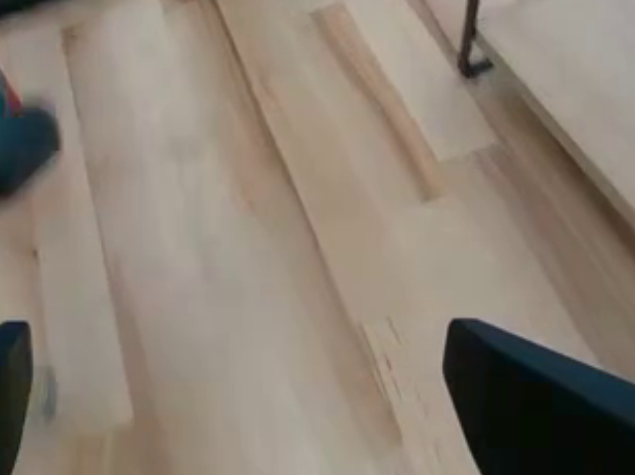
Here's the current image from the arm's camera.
**Question:** Quick one: depth of the spot at pixel 358,118? Use centimeters. A rough figure will do.
**Answer:** 49

**Question:** I'm trying to tell which is farther from the camera, the spot at pixel 11,77 or the spot at pixel 1,391.
**Answer:** spot at pixel 11,77

**Question:** depth check: the spot at pixel 56,58 beyond the spot at pixel 52,343?
**Answer:** Yep

**Question:** Is the spot at pixel 336,52 nearer than 100cm to the camera or not?
**Answer:** Yep

**Question:** What's the depth of the spot at pixel 396,259 in this frame? Use centimeters. A rough figure will do.
**Answer:** 43

